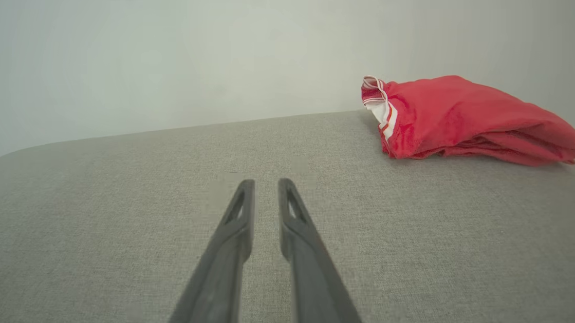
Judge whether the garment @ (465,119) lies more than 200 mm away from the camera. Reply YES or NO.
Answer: YES
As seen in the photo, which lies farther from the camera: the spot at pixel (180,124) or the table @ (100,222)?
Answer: I think the spot at pixel (180,124).
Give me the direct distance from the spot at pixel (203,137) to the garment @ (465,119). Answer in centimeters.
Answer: Approximately 35.6 cm.
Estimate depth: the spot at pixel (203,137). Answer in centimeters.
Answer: 41.8 cm or so.
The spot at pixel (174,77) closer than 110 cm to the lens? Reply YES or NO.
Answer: YES
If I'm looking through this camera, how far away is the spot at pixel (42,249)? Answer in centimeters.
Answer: I'd say 23.1 cm.
